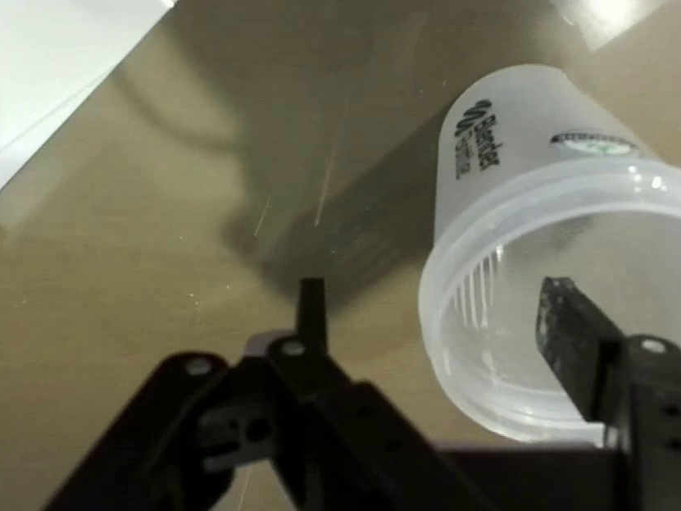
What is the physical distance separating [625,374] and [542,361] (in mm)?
77

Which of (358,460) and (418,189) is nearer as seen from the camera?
(358,460)

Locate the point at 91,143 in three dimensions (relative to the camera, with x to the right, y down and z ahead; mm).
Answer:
(-122, -55, 292)

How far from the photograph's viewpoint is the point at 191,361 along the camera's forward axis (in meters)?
0.116

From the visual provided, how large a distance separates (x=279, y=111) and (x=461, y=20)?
0.288ft

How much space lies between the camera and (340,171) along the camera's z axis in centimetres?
28.9

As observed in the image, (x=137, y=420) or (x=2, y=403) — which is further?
(x=2, y=403)

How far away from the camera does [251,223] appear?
0.311m

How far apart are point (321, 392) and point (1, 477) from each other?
0.467 m

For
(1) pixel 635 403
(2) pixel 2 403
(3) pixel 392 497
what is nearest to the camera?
(3) pixel 392 497

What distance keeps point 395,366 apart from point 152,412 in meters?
0.268

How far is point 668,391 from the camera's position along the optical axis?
0.102 m

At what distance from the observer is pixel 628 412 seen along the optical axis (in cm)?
9.8

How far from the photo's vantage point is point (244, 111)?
0.908 ft

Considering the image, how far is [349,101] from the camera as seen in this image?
0.884ft

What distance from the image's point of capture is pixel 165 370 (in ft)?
0.382

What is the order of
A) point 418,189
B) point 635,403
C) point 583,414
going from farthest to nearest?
point 418,189
point 583,414
point 635,403

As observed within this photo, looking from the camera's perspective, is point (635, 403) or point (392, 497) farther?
point (635, 403)

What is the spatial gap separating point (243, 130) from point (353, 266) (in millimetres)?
91

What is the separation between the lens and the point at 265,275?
1.078 feet

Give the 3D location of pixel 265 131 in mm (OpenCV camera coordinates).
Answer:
(-36, -58, 281)

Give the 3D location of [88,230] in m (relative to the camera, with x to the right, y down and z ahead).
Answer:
(-0.136, -0.014, 0.321)

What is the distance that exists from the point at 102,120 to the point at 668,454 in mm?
271
